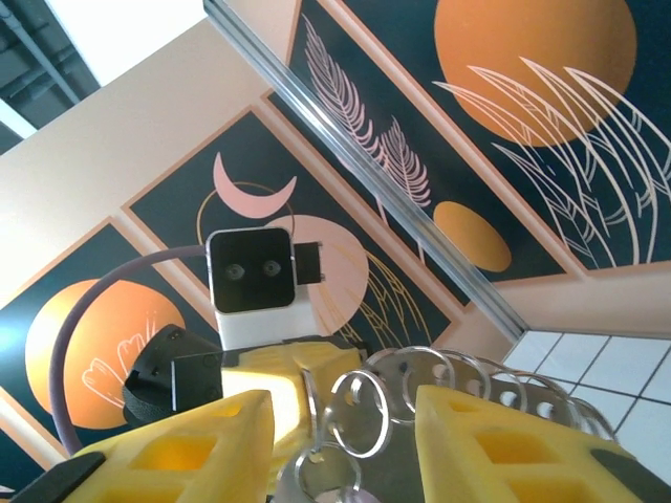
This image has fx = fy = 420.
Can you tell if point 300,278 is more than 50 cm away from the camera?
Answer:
No
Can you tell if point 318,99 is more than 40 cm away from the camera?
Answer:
Yes
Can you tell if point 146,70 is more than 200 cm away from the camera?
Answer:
No
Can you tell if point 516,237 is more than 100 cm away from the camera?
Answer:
No
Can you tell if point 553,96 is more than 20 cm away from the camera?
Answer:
Yes
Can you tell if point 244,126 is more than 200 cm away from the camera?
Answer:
No
